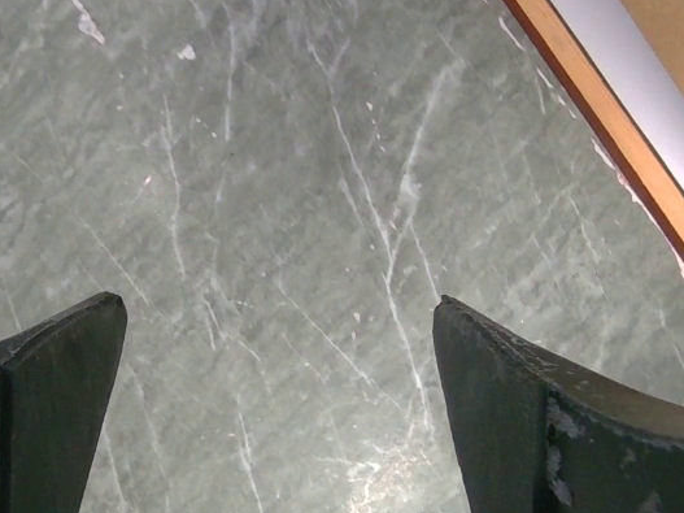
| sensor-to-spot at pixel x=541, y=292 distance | 38 centimeters |
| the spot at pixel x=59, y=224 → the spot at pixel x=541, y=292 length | 35 centimeters |
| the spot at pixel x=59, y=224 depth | 40 centimeters |
